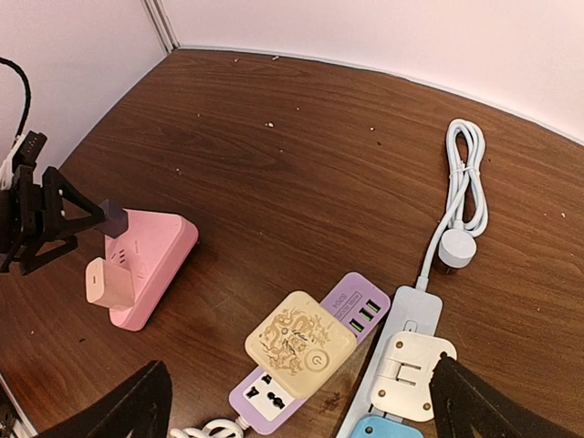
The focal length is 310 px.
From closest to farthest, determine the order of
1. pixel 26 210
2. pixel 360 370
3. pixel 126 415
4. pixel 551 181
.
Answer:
pixel 126 415 → pixel 26 210 → pixel 360 370 → pixel 551 181

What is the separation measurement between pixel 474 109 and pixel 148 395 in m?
0.49

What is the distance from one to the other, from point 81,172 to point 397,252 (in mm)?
502

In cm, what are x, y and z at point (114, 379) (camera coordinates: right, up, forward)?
(-19.7, -17.6, 26.4)

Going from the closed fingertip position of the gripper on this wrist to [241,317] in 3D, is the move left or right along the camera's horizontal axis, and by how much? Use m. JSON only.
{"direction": "left", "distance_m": 0.055}

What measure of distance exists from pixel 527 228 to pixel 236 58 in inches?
21.76

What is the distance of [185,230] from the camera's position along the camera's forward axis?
29.5 cm

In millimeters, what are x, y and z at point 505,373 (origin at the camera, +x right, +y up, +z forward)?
(197, -148, 221)

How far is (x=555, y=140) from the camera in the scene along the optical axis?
1.139ft

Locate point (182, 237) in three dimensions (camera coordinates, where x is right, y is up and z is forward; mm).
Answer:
(-114, -21, 294)

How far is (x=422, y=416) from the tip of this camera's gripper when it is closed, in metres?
0.15

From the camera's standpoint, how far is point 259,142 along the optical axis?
1.322 feet

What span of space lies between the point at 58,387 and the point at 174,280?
0.709 feet

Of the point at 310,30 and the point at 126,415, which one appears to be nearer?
the point at 126,415

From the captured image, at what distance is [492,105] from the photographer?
39.5 centimetres

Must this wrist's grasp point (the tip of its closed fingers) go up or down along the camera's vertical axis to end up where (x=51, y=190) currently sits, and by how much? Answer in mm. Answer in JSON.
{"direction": "up", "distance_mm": 78}

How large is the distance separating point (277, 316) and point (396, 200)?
203mm

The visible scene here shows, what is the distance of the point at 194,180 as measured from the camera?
0.39 metres

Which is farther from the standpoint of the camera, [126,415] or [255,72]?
[255,72]

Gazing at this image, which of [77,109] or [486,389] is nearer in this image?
[486,389]

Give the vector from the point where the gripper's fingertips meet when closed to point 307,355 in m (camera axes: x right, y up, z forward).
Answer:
(0.005, -0.030, 0.085)

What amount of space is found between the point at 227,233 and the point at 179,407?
19.4cm

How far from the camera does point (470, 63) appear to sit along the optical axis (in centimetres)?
38.0

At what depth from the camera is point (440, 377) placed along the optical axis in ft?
0.28

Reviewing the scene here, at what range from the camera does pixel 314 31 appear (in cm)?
46.9

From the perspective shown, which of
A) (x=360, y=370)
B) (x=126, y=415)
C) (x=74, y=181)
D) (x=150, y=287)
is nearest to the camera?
(x=126, y=415)

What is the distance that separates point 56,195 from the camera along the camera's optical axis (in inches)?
8.42
